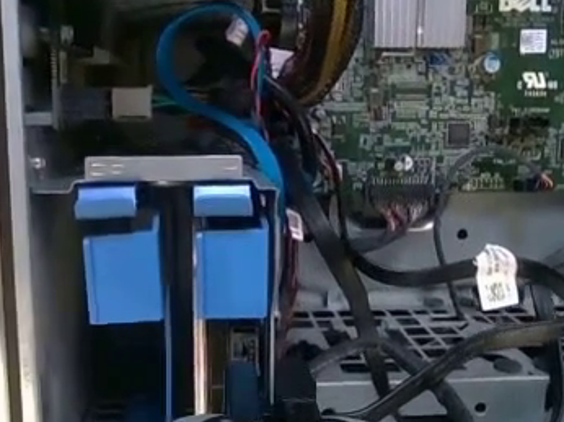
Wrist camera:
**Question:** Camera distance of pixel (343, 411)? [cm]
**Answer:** 25.8 centimetres

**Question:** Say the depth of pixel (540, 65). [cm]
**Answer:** 32.6 centimetres

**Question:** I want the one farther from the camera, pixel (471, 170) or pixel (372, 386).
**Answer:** pixel (471, 170)

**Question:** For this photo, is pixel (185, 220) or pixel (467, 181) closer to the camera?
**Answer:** pixel (185, 220)

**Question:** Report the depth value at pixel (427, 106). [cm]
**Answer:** 32.2 centimetres

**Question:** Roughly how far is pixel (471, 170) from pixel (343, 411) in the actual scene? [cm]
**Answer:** 14.2 centimetres

